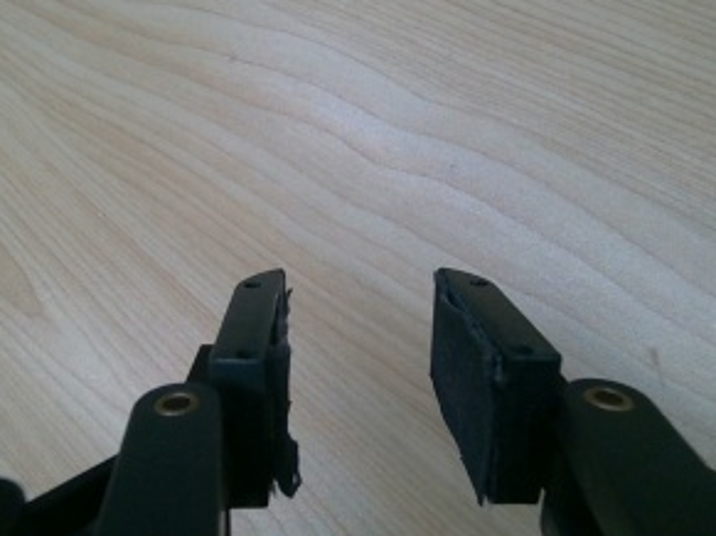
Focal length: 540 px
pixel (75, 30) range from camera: 21.0 centimetres
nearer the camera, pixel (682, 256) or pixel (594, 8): pixel (682, 256)
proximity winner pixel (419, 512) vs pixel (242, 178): pixel (419, 512)
